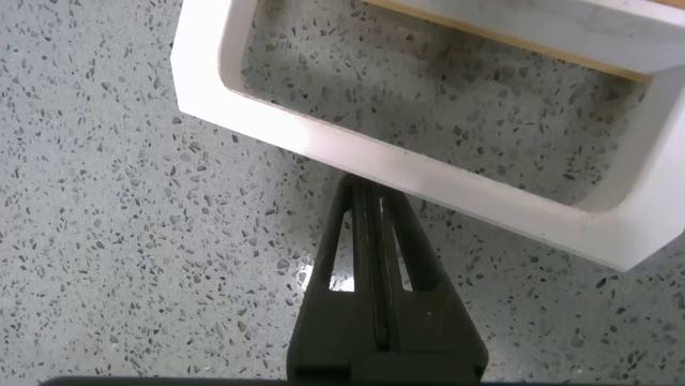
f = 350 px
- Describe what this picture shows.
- A dark gripper reaches over a speckled grey surface towards a white frame-like object with a rounded opening and a strip of wood colour along its far side.
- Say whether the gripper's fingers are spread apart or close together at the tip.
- Close together
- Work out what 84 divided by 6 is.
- 84 divided by 6 is 14.
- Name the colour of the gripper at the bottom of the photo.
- Black
- Is the spot near 492,214 further away from the camera than point 85,338?
- No
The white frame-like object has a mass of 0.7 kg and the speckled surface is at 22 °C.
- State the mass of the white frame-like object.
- Its mass is 0.7 kg.
